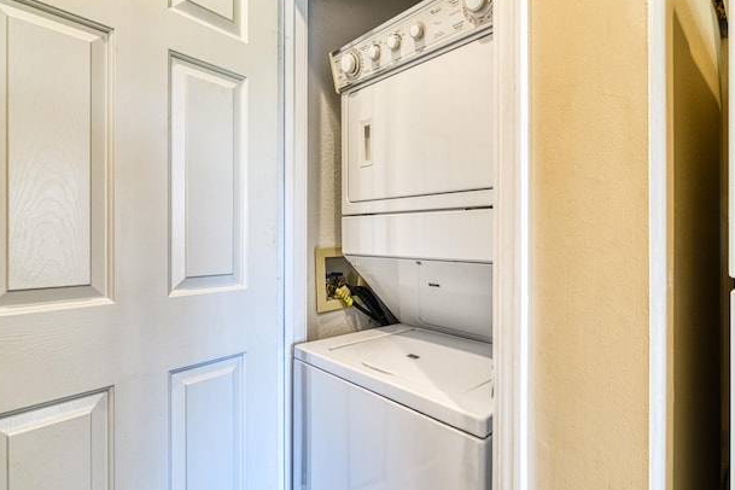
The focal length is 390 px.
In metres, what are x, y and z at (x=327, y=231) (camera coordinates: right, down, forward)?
(-0.15, -0.05, 1.46)

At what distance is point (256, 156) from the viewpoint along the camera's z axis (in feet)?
3.78

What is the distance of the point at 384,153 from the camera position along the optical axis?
4.07 feet

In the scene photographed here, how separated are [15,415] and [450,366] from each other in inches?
38.4

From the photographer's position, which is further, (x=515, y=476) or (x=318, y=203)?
(x=318, y=203)

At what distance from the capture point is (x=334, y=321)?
1.48 m

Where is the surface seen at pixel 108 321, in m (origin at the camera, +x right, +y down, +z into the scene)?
(-0.58, 0.17, 0.87)

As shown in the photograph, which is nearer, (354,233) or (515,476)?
(515,476)

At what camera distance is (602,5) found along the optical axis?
585mm

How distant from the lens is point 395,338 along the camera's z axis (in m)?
1.37

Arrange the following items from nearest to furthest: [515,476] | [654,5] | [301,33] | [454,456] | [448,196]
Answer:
[654,5] < [515,476] < [454,456] < [448,196] < [301,33]

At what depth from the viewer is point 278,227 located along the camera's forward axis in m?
1.23

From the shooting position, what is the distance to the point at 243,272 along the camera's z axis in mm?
1133

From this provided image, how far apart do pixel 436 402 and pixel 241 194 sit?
30.1 inches

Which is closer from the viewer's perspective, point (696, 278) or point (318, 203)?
point (696, 278)

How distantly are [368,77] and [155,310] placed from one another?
0.94 metres

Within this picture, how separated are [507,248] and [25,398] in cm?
98

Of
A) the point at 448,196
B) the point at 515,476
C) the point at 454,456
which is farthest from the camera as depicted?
the point at 448,196

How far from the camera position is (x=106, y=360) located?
2.86 feet

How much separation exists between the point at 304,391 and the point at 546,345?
813mm

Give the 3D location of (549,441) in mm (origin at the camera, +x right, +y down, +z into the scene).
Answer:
(308, 331, 649)

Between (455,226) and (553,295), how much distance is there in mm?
435

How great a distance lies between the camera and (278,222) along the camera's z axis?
123 centimetres
